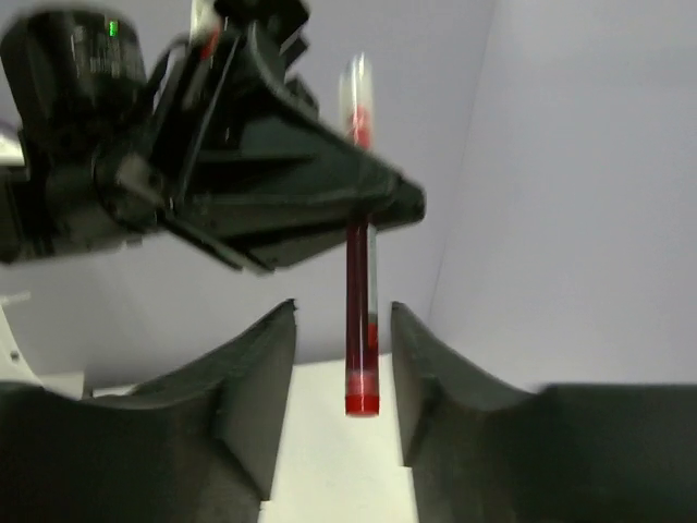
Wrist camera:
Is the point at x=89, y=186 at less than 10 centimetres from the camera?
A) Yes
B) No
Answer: B
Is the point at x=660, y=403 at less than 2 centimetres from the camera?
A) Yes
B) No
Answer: B
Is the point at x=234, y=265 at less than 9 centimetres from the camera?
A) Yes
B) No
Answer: B
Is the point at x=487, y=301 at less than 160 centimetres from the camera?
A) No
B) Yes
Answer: B
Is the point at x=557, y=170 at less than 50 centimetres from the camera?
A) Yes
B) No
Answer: B
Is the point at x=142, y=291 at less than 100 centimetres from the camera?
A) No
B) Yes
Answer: B
